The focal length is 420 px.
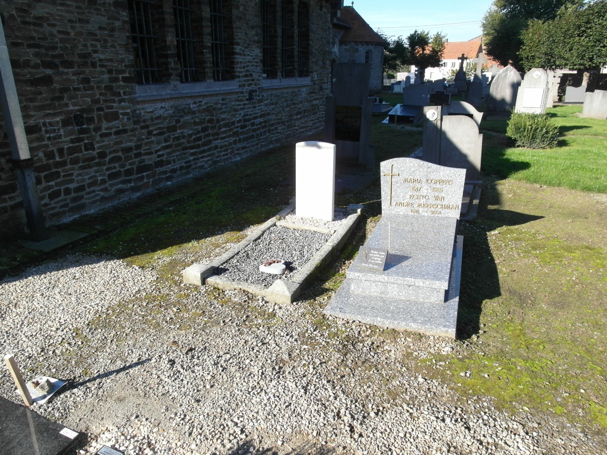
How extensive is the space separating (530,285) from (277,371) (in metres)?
3.36

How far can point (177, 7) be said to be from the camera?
8820 millimetres

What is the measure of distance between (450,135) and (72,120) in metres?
7.17

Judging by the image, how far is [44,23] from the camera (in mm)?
6168

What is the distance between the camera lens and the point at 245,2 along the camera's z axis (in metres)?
10.9

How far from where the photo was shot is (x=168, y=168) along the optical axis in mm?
9039

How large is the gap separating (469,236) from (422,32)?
41289 millimetres

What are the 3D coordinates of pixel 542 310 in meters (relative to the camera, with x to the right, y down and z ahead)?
(2.60, 0.90, 4.53)

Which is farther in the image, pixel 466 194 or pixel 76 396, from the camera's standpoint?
pixel 466 194

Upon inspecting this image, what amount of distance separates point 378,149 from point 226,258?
28.1 feet

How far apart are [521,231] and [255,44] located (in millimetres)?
8733

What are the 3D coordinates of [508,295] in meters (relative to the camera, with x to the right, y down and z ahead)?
(2.39, 0.80, 4.85)

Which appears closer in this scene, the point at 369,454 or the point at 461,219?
the point at 369,454

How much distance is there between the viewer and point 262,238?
6.28 m

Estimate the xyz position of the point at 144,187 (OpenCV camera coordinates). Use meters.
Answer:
(-3.24, -0.82, 8.49)

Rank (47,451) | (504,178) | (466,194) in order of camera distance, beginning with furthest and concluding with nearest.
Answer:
1. (504,178)
2. (466,194)
3. (47,451)

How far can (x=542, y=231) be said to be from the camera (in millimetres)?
6652

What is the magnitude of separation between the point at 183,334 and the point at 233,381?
90cm

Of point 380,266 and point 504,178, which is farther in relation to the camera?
point 504,178

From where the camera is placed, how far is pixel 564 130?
15.3m

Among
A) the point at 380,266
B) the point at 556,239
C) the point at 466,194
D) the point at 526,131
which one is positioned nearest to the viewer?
the point at 380,266

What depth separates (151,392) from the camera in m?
3.36

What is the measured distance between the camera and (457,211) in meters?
5.67
